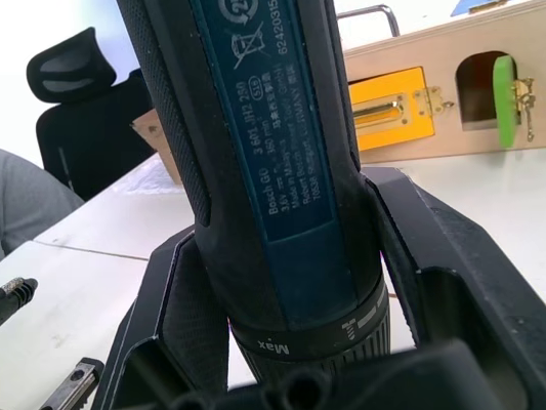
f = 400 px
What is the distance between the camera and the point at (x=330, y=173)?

7.1 cm

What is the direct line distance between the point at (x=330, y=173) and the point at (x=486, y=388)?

3.9 cm

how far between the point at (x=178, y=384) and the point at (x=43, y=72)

113.4 cm

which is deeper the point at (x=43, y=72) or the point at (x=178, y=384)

The point at (x=43, y=72)

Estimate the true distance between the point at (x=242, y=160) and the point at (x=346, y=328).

4.2 cm

